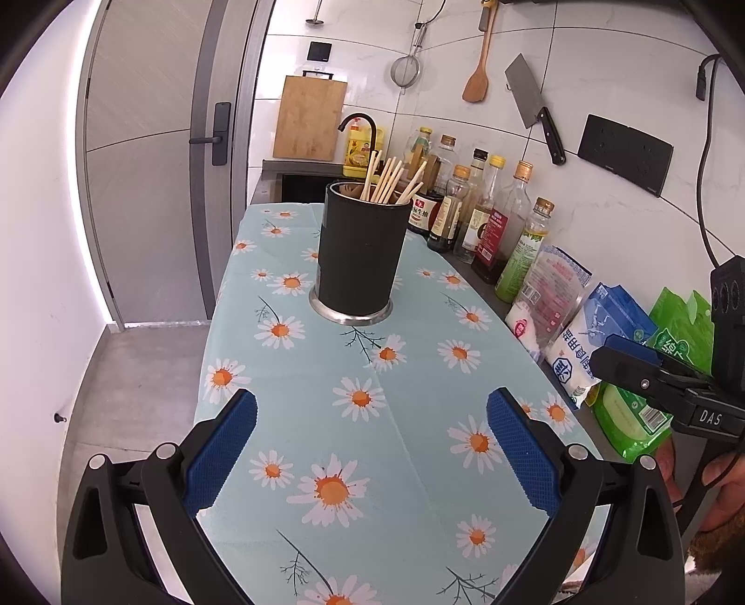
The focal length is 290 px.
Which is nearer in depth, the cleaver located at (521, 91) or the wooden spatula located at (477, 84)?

the cleaver

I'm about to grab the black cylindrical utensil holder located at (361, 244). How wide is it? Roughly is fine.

99mm

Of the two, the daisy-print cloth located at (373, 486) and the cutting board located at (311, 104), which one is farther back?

the cutting board

